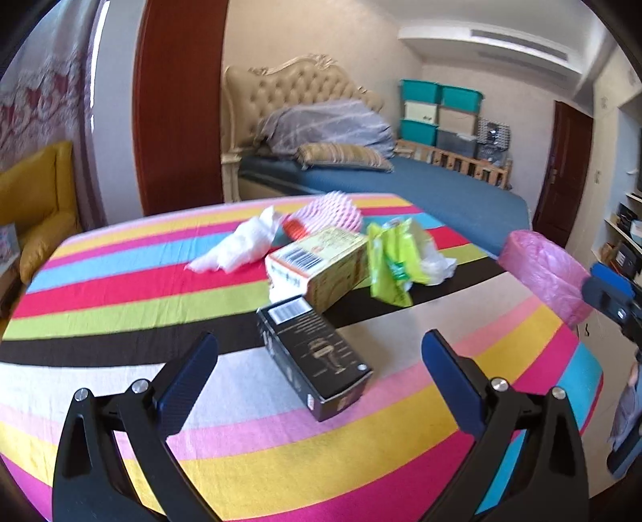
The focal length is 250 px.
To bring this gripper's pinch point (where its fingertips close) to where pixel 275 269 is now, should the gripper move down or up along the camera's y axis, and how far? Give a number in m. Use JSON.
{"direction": "up", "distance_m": 0.031}

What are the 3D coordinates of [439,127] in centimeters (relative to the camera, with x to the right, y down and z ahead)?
(156.5, -179.5, 260.6)

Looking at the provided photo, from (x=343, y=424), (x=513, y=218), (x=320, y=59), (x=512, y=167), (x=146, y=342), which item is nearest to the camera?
(x=343, y=424)

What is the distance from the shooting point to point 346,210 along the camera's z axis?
12.52 inches

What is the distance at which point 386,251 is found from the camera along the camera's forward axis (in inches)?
7.74

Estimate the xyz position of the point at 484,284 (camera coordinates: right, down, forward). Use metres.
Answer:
(0.220, 0.026, 0.280)

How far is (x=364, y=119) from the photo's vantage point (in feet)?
5.833

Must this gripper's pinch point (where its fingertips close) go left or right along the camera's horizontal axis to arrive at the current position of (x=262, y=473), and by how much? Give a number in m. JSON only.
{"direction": "left", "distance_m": 0.034}

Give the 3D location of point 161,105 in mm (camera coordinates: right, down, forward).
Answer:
(-418, -418, 450)

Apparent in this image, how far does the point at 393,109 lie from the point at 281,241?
11.423ft

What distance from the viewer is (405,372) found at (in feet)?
0.569

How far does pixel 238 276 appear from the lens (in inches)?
10.42

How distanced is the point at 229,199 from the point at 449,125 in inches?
109.83

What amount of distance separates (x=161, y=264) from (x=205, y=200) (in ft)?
1.594

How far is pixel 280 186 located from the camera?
4.789 feet

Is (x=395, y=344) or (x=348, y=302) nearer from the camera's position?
(x=395, y=344)

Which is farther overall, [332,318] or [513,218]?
[513,218]

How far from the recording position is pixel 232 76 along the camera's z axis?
1326 millimetres

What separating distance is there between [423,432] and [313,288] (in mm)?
138

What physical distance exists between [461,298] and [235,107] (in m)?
1.916

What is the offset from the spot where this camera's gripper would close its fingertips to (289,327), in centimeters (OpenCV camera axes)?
(-2.0, 0.7, 2.9)

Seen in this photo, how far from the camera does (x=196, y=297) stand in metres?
0.230

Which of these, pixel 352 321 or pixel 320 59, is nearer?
pixel 352 321

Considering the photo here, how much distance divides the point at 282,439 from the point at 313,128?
1.777 meters

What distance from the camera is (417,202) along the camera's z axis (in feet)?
3.086

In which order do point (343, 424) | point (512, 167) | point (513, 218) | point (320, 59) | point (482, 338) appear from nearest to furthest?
point (343, 424) → point (482, 338) → point (513, 218) → point (320, 59) → point (512, 167)

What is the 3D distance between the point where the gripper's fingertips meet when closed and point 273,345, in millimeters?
49
